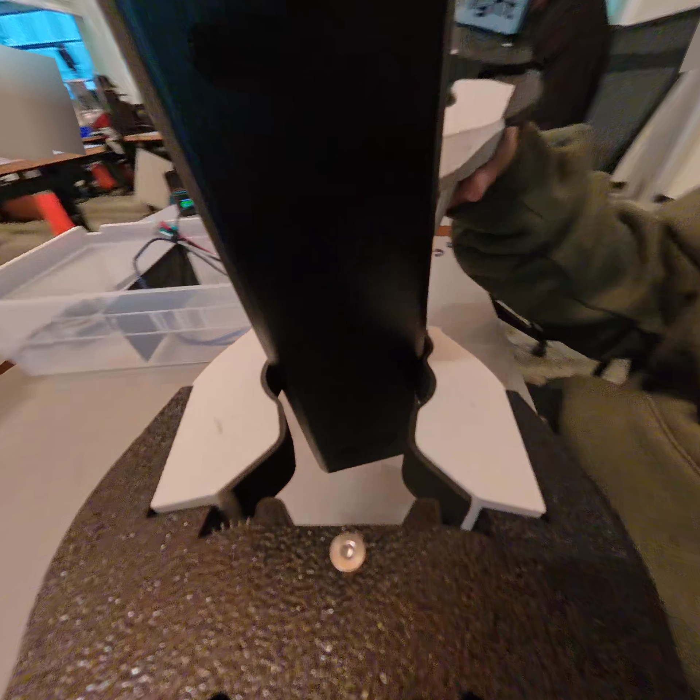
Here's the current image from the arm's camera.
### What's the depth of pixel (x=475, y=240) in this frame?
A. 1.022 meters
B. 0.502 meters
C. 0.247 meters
C. 0.247 meters

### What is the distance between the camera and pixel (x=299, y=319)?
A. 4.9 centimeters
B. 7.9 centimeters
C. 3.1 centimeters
B. 7.9 centimeters

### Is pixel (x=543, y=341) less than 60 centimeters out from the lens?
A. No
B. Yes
A. No

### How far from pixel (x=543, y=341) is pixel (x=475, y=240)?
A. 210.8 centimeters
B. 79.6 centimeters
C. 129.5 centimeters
C. 129.5 centimeters

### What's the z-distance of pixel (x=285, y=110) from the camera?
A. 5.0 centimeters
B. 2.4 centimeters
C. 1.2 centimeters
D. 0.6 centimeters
A. 5.0 centimeters

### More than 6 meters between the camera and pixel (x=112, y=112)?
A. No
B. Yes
A. No

